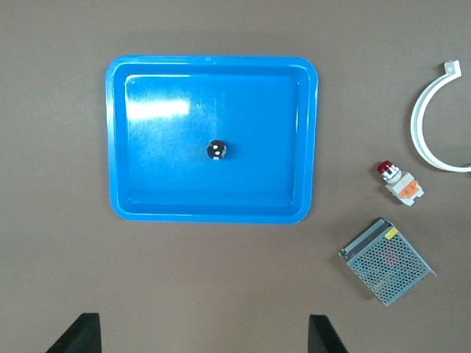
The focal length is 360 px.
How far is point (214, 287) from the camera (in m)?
0.643
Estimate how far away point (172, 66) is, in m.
0.555
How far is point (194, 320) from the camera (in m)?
0.656
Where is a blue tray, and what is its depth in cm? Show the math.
Pixel: (172, 105)
Endpoints: (108, 136), (314, 141)
Apparent size = √((314 - 108)² + (141 - 136)²) = 206 px
Actual size ≈ 33.3 cm
Distance = focal length · actual size / apparent size = 360 · 33.3 / 206 = 58.2 cm
